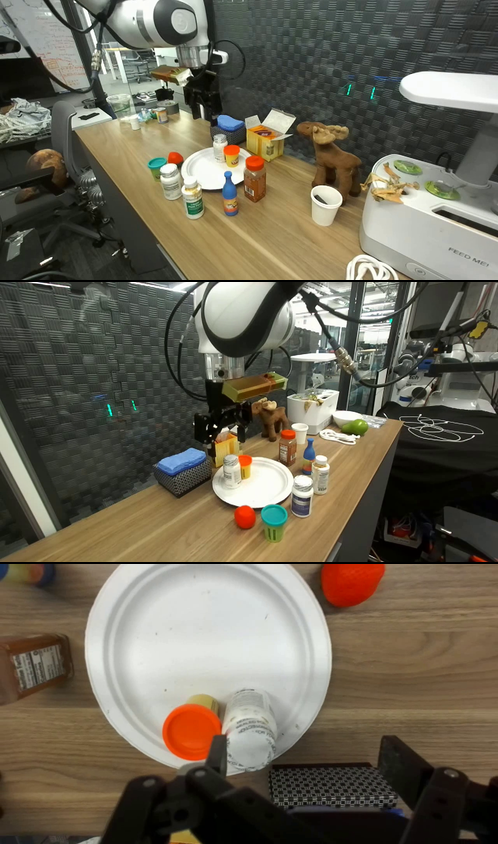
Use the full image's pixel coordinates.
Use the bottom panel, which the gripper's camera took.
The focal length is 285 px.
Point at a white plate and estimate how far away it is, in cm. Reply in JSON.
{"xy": [217, 633], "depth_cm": 26.4}
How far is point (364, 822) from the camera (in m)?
0.09
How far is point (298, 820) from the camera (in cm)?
8.0
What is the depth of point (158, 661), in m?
0.27
